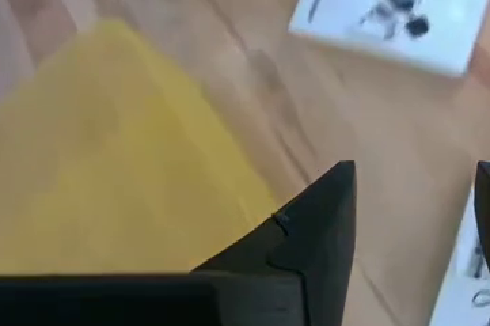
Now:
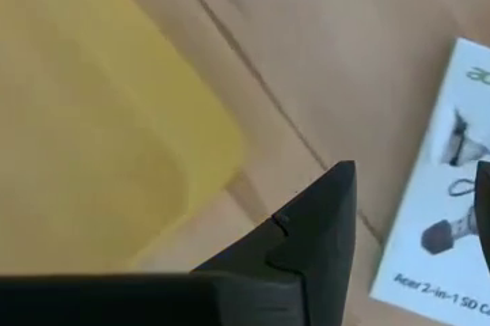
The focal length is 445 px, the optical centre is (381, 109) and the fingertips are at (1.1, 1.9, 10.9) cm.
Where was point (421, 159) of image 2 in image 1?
[449, 272]
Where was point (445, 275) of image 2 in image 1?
out of view
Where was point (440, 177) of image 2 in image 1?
[465, 288]
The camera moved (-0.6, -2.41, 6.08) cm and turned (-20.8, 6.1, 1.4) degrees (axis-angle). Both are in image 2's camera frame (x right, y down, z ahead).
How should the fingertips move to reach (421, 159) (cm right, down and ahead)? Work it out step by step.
Match in image 1: (449, 272)
Lens distortion: small
With the camera's turn undone = (449, 272) rotated by (20.8, -6.1, -1.4) degrees = (400, 102)
Parallax in y = 102 - 159 = -57 px
Pixels from centre = 102 - 109 = -7 px
Depth = (focal length * move down - pixels from centre * move ahead) / parallax = (445 * (-2.41) - (-7) * 6.08) / (-57) = (-1072.45 - (-42.56)) / (-57) = -1029.89 / (-57) = 18.1 cm
Right of the camera = (x - centre x) * depth / focal length = (421 - 381) * 18.1 / 445 = 1.6 cm
Down from the camera = (y - centre y) * depth / focal length = (159 - 109) * 18.1 / 445 = 2.0 cm
Offset = (right, down, depth) - fingertips = (1.6, 2.0, 18.1) - (1.1, 1.9, 10.9) = (0.5, 0.1, 7.2) cm
Between the fingers? no
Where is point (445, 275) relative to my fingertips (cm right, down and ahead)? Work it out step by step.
Match in image 1: out of view, so can't triangulate
Depth by eye ≈ 19.1 cm
Right of the camera = (x - centre x) * depth / focal length = (445 - 381) * 19.1 / 445 = 2.7 cm
Down from the camera = (y - centre y) * depth / focal length = (275 - 109) * 19.1 / 445 = 7.1 cm
Offset = (right, down, depth) - fingertips = (2.7, 7.1, 19.1) - (1.1, 1.9, 10.9) = (1.6, 5.2, 8.2) cm
Between the fingers? no
